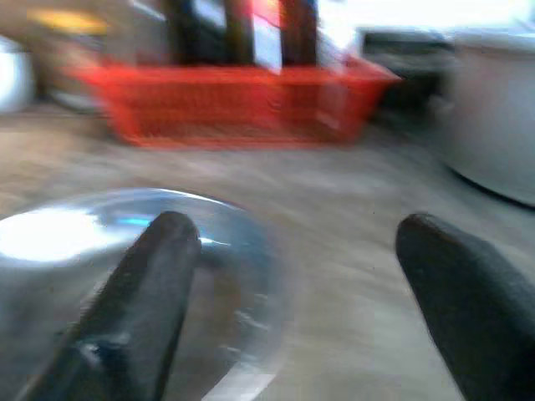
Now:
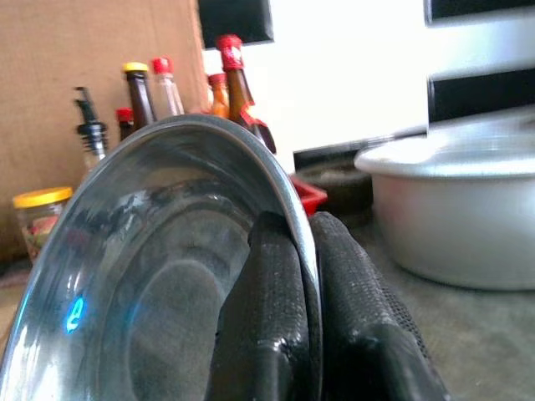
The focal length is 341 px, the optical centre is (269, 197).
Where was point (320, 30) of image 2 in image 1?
out of view
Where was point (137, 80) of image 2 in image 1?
out of view
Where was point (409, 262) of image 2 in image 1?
[473, 168]
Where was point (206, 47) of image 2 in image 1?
out of view
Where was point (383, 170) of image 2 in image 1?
[491, 46]
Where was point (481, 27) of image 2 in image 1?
out of view
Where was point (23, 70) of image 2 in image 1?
out of view
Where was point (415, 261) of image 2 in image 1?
[482, 167]
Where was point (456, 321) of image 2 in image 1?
[514, 236]
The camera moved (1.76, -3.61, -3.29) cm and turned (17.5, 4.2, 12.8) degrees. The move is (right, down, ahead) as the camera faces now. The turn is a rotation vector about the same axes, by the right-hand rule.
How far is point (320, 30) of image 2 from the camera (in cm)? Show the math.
Same point in image 1: out of view, so can't triangulate
Estimated depth ≈ 62.6 cm
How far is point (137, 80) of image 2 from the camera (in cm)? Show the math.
Same point in image 1: out of view, so can't triangulate
Estimated depth ≈ 41.2 cm
